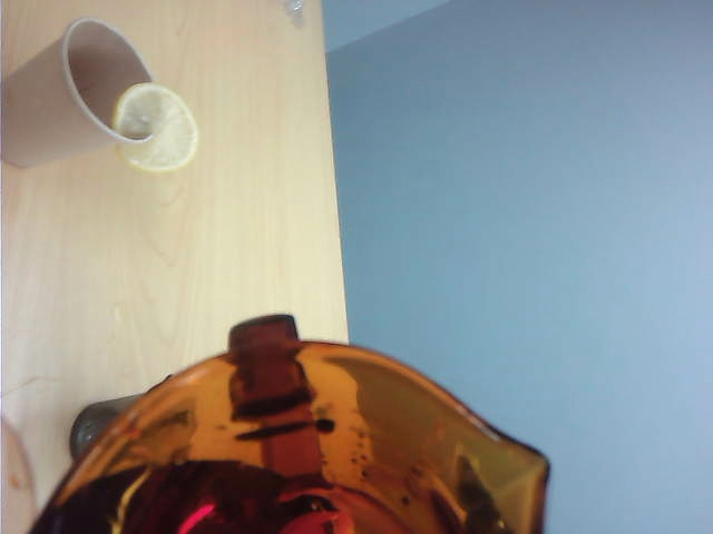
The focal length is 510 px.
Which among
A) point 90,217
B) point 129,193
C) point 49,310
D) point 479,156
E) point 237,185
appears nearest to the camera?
point 49,310

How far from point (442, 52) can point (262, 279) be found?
188.7 cm

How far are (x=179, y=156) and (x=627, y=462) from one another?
1411mm

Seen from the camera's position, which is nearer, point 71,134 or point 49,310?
point 71,134

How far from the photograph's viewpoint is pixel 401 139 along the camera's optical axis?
2065 mm

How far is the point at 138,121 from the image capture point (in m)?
0.321

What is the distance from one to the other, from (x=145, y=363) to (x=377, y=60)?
7.145 feet

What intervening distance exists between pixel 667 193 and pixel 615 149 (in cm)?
22.6

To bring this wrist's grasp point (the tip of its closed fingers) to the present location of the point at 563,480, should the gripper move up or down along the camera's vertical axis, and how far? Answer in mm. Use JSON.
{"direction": "down", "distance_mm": 545}

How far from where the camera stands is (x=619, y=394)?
55.05 inches

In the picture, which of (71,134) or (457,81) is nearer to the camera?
(71,134)

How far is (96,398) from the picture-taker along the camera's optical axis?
0.352m

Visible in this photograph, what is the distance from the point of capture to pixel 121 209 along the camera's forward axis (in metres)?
0.413

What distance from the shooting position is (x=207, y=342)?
0.474 metres

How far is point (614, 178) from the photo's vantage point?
5.395 feet

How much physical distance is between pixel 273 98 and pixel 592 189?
1.284 m

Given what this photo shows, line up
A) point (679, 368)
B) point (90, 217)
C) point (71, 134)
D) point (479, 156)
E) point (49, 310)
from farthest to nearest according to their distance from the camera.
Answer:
point (479, 156), point (679, 368), point (90, 217), point (49, 310), point (71, 134)

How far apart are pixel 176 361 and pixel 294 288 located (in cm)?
23.6

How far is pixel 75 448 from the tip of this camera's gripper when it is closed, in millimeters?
299

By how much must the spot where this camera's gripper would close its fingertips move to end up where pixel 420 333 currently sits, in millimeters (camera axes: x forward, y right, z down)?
(1601, 202, 191)

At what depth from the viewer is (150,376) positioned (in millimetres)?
402

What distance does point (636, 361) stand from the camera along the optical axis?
1.414 m

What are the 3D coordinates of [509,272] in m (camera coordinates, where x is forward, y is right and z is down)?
(1.653, 0.479, 0.022)

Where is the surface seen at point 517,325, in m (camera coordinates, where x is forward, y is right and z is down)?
(1.579, 0.481, 0.187)

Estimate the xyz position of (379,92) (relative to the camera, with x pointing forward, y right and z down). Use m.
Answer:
(2.225, 0.072, -0.757)

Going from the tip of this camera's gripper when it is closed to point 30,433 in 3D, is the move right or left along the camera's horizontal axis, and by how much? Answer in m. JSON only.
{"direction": "left", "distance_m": 0.191}

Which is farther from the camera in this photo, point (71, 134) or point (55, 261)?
point (55, 261)
